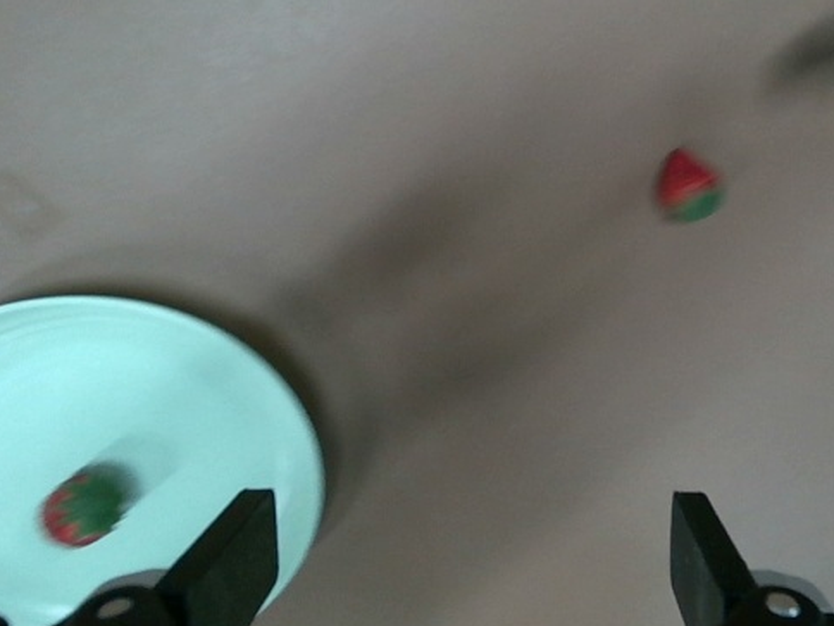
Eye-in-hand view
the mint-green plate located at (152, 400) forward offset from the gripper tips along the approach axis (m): 0.15
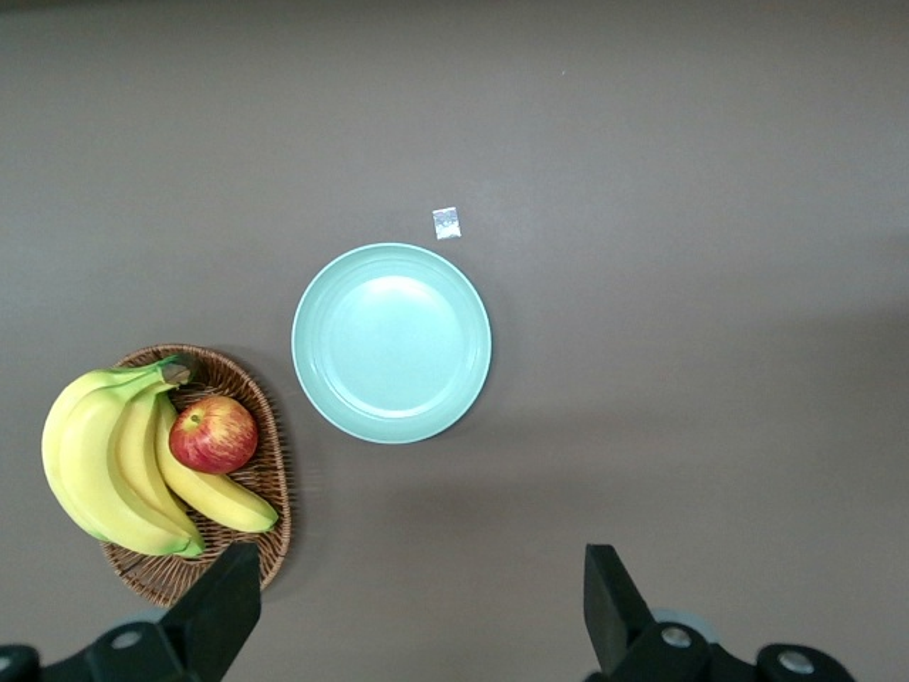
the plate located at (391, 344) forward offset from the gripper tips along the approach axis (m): 0.40
